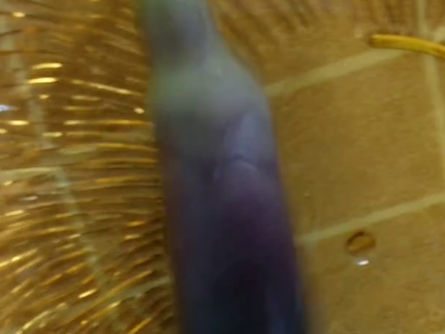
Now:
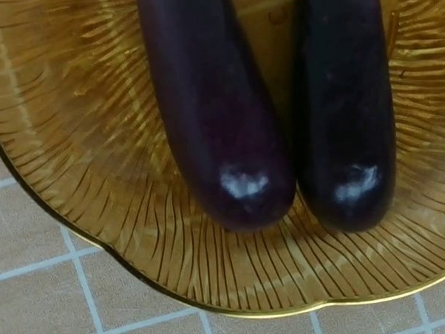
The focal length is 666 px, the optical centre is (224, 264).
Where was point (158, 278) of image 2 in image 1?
out of view
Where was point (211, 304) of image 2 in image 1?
out of view
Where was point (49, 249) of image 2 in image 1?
out of view
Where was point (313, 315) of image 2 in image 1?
out of view
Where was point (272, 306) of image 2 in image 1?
out of view
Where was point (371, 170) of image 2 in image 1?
out of view
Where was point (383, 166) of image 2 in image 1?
out of view
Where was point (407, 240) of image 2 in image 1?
out of view
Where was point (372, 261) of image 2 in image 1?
out of view
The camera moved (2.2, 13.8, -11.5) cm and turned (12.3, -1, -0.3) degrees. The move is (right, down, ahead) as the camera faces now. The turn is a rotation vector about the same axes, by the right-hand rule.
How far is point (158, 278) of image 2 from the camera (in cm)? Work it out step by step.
Same point in image 1: out of view, so can't triangulate
Depth by eye ~ 26.3 cm
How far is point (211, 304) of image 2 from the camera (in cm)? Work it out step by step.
Same point in image 1: out of view, so can't triangulate
Depth by eye ~ 26.4 cm
